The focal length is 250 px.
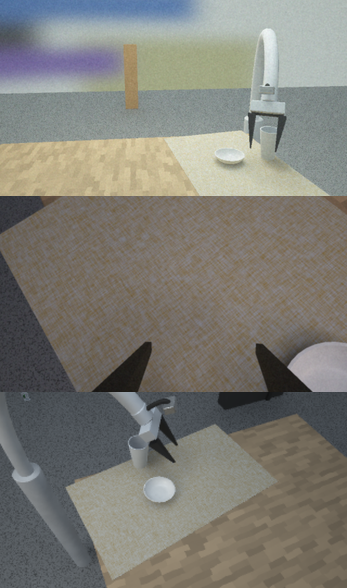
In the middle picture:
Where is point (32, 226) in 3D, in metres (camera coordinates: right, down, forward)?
(-0.191, -0.093, 0.350)

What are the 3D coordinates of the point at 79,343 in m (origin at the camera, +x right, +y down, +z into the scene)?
(-0.102, 0.054, 0.283)

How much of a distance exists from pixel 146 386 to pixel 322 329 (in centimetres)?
19.2

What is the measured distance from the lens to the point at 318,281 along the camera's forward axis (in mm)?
264

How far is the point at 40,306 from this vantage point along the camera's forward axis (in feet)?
1.004

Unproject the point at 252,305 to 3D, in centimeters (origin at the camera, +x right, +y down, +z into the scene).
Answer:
(8.8, 1.3, 26.7)

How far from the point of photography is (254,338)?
0.255m

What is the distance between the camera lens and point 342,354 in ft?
0.730

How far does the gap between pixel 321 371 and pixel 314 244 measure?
146 mm

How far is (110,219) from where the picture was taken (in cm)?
33.5

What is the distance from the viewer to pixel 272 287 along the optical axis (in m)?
0.270

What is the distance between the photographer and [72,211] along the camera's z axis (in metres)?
0.349

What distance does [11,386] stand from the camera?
114.7cm

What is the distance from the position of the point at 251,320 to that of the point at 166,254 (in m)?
0.128

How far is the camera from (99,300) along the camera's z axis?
0.975 ft
